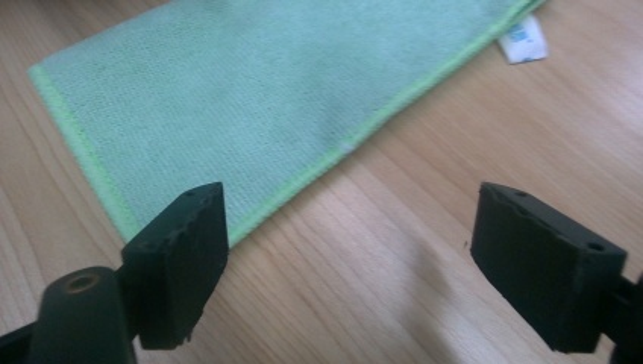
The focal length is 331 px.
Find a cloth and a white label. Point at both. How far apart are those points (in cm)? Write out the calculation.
Cloth: pixel (250, 98), depth ≈ 14.6 cm
White label: pixel (523, 40), depth ≈ 16.7 cm
Gap across the image ≈ 13.9 cm
Depth gap = 16.7 - 14.6 = 2.1 cm
Distance = √(gap across the image² + depth gap²) = √(13.9² + 2.1²) = 14.1 cm
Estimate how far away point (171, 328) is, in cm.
6.4
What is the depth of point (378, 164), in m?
0.140
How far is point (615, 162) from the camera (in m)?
0.141
